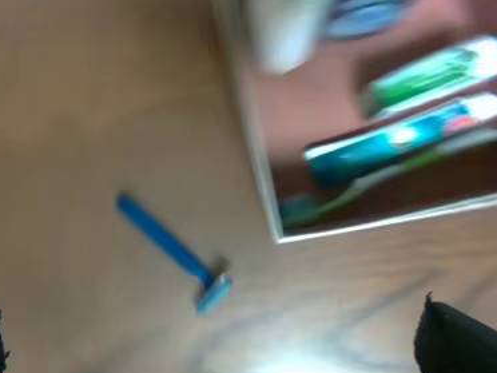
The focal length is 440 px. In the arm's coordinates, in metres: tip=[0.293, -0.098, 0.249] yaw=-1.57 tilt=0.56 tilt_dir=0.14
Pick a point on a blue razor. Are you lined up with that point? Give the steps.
Blue razor: at (217, 282)
Going straight down, the gripper lands at: (227, 248)
Offset right in the image ~ -0.008 m
Offset up in the image ~ -0.027 m
Image right, in the arm's axes = (cos(yaw), sin(yaw)) = (cos(-1.57), sin(-1.57)) = (0.001, -1.000)
Image up, in the arm's axes = (-sin(yaw), cos(yaw)) = (1.000, 0.001)
Move = offset right * image right + offset up * image up = -0.008 * (0.001, -1.000) + (-0.027) * (1.000, 0.001) = (-0.027, 0.008) m
New position = tip + move = (0.293, -0.098) + (-0.027, 0.008) = (0.266, -0.090) m
Distance to move = sqrt((-0.027)**2 + 0.008**2) = 0.028 m
Lined up (within 0.02 m)? 0.028 >= 0.02, so no
